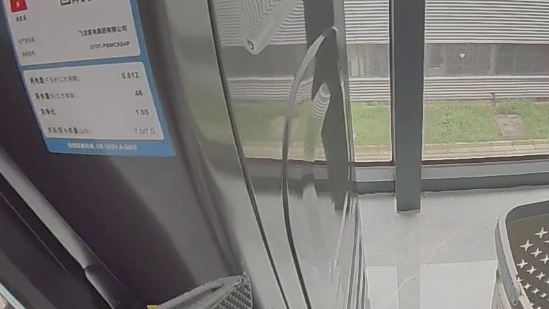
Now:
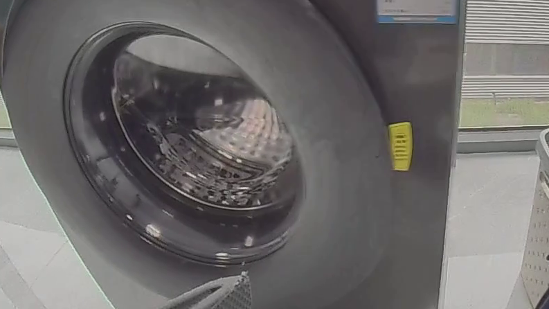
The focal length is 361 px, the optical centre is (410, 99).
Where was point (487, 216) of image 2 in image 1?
[451, 278]
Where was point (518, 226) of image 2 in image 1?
[488, 292]
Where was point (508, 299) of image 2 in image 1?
out of view
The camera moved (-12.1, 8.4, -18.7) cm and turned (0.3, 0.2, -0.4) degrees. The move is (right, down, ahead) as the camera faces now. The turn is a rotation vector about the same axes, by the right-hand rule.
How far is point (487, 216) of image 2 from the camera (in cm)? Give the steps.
Same point in image 1: (451, 278)
Lens distortion: too large to triangulate
Depth ≈ 93.0 cm
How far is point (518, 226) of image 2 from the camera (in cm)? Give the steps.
Same point in image 1: (488, 292)
Lens distortion: too large to triangulate
Depth ≈ 89.2 cm
